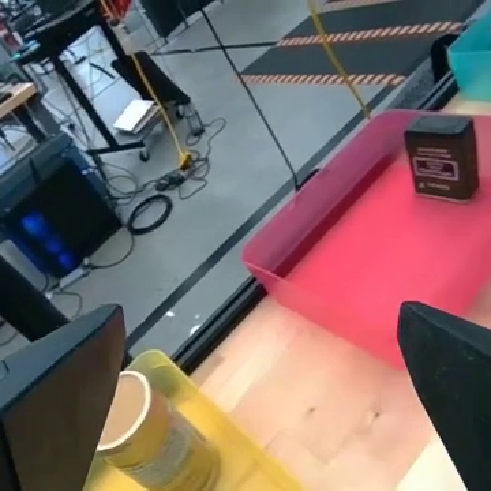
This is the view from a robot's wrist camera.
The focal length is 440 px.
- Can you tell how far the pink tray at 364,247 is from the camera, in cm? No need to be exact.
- about 46 cm
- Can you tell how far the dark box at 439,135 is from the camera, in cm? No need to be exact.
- about 41 cm
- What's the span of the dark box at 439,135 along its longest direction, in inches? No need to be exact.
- about 3 in
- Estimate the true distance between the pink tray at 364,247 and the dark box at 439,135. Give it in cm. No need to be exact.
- about 13 cm
